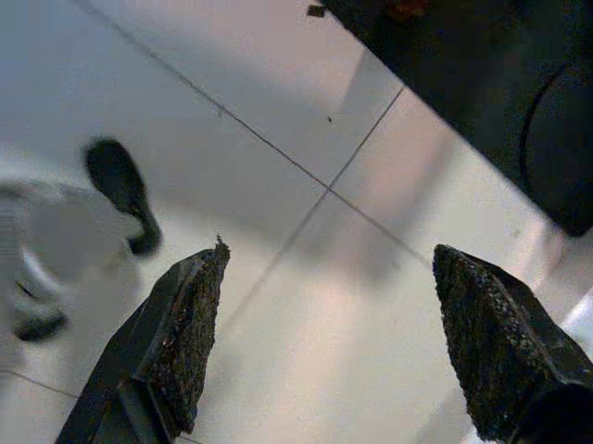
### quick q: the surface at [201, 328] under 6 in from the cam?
yes

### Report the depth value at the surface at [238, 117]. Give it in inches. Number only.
24.3

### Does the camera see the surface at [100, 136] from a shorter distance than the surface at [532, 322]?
no

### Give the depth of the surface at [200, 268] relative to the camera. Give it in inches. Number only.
3.7

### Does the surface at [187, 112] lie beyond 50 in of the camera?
no

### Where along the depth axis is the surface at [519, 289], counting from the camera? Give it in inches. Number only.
3.2

